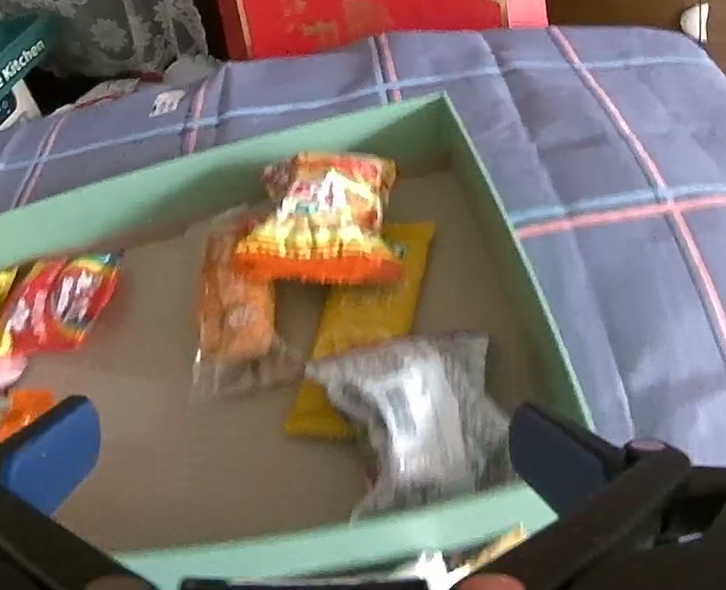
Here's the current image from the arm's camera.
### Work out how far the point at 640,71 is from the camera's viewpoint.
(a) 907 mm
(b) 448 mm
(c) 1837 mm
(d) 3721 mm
(b) 448 mm

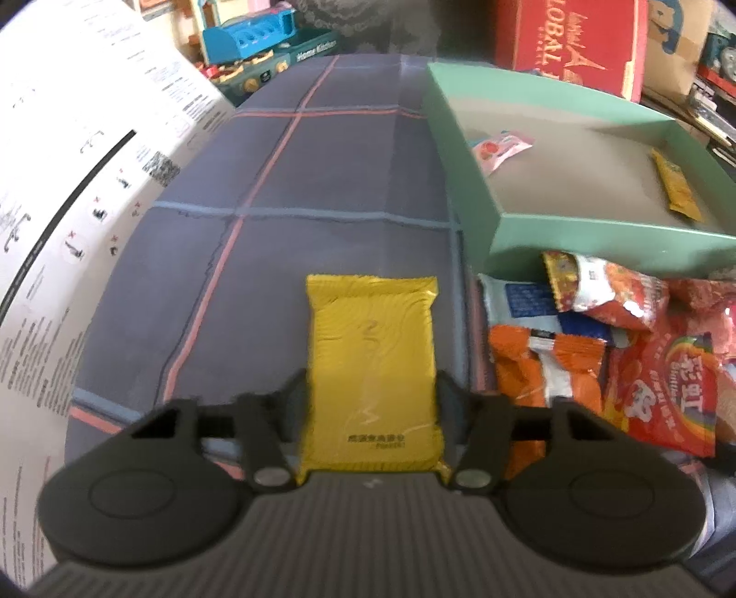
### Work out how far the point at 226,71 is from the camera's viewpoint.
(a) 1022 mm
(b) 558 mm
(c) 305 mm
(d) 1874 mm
(b) 558 mm

